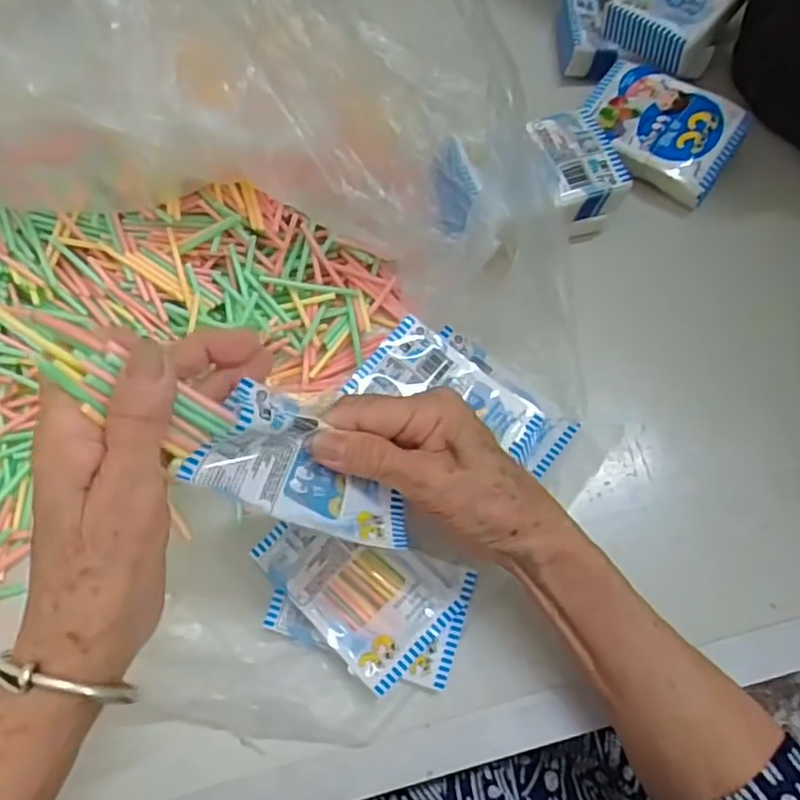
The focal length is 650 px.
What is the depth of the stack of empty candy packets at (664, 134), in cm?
45.7
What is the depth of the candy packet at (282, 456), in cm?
29.3
